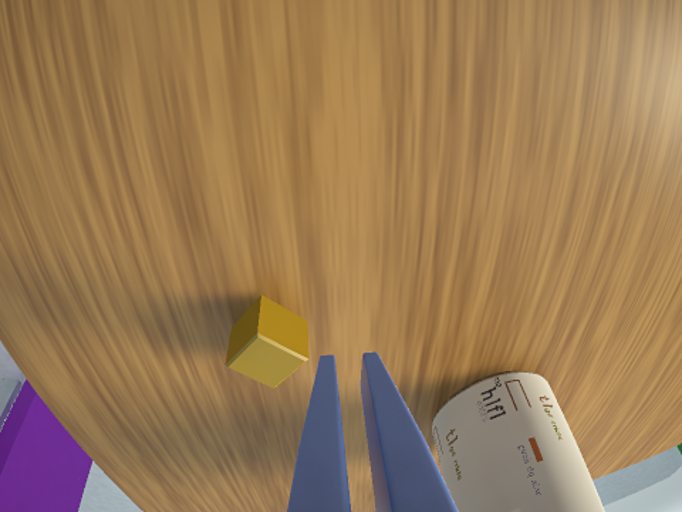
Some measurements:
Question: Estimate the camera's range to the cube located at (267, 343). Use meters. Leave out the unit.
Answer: 0.143

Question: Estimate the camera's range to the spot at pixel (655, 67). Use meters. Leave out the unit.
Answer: 0.115

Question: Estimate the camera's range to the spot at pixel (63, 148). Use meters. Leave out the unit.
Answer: 0.116

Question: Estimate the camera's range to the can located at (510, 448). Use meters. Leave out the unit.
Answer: 0.163

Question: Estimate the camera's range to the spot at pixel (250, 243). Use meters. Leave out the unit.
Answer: 0.146

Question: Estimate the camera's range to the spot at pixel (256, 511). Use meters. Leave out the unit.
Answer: 0.290

